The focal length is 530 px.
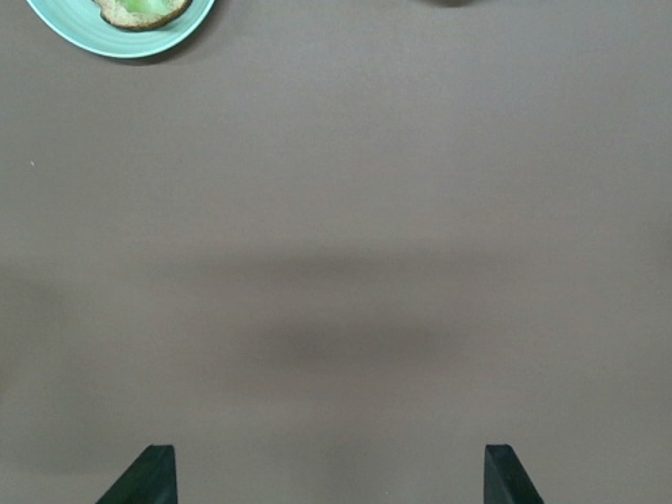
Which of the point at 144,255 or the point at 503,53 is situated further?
the point at 144,255

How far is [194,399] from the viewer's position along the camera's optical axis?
0.62m

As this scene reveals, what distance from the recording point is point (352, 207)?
1.818 ft

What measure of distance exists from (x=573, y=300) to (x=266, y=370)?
1.161 ft

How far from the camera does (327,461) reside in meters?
0.63

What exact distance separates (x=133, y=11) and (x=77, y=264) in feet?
0.88

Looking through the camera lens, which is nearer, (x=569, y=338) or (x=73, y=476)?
(x=569, y=338)

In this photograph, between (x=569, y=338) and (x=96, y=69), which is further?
(x=569, y=338)

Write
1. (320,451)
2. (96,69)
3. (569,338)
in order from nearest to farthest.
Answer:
(96,69), (569,338), (320,451)

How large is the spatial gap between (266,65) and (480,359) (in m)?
0.39

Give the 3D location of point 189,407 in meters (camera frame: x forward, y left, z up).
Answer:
(0.619, 0.171, -0.181)

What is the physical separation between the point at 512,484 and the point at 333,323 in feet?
1.53

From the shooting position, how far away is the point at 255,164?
1.801 feet

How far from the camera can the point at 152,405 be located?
0.62 m

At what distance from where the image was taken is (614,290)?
560 millimetres

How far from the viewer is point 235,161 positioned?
55.0 cm

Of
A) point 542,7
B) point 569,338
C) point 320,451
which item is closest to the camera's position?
point 542,7

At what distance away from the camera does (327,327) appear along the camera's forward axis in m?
0.59

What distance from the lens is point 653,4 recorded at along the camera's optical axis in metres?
0.49

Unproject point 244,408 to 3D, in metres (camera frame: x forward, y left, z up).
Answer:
(0.616, 0.106, -0.183)

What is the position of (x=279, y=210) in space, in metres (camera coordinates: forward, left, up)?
(0.559, 0.059, 0.043)

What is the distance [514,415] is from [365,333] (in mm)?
203

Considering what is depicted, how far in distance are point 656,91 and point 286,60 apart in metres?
0.37
